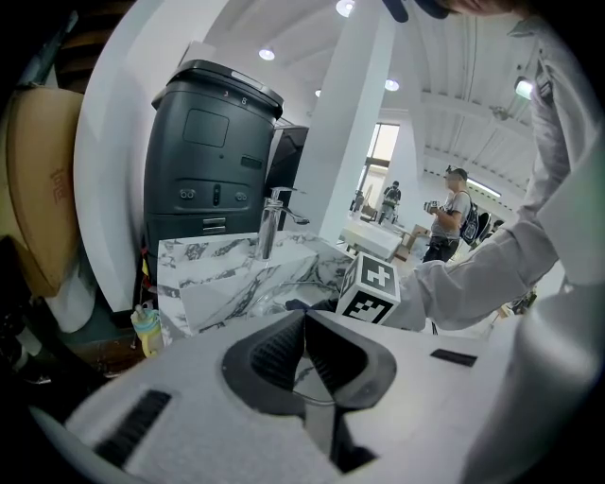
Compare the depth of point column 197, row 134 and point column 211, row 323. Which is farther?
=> Point column 197, row 134.
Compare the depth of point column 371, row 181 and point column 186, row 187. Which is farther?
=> Point column 371, row 181.
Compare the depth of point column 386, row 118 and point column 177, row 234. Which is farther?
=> Point column 386, row 118.
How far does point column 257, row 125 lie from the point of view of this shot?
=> 0.507 metres.
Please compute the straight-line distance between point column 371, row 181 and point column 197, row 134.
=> 5.765 metres.
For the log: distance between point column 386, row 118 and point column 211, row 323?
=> 6.606 metres.
